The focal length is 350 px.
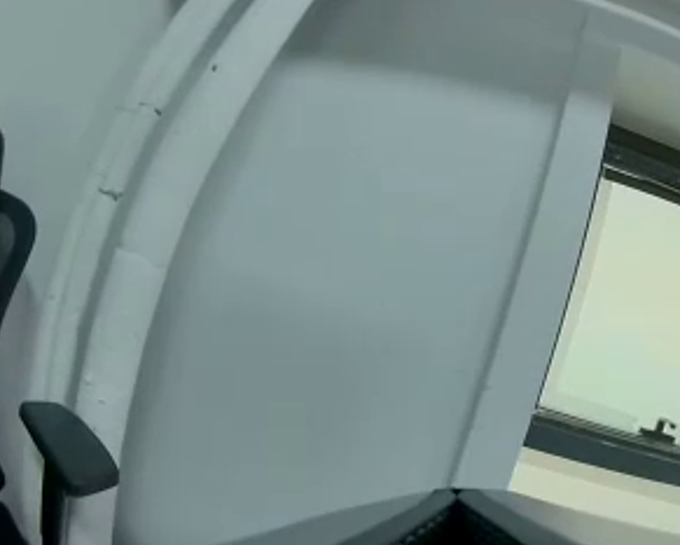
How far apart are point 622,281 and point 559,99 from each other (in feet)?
1.80

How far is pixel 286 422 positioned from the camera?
65.1 centimetres

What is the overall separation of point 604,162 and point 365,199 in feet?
2.30

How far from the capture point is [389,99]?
729 millimetres

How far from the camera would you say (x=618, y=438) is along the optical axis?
2.106 feet

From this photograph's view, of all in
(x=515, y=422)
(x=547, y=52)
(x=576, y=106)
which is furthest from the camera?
(x=547, y=52)

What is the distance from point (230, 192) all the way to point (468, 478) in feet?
2.46

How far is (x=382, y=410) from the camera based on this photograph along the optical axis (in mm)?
594

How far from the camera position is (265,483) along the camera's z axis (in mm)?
644

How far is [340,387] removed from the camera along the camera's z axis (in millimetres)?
629

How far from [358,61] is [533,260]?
0.60 metres

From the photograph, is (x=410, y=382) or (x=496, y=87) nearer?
(x=410, y=382)

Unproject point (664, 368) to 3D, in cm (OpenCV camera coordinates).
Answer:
(89.0, 25.5, 67.9)

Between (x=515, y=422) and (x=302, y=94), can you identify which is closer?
(x=515, y=422)

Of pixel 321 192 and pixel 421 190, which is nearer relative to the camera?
pixel 421 190

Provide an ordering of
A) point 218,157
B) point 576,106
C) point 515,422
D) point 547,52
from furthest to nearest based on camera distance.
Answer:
point 218,157
point 547,52
point 576,106
point 515,422

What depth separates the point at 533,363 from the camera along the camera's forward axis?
50.5 centimetres

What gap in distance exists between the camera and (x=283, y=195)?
755mm

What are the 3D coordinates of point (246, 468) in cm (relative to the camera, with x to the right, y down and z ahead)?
(-20.5, 38.1, 66.3)

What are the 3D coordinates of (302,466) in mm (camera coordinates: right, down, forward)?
(-87, 360, 623)

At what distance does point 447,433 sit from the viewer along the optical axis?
545 millimetres

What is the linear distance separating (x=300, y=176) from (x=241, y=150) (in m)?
0.18

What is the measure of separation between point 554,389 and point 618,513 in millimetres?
422
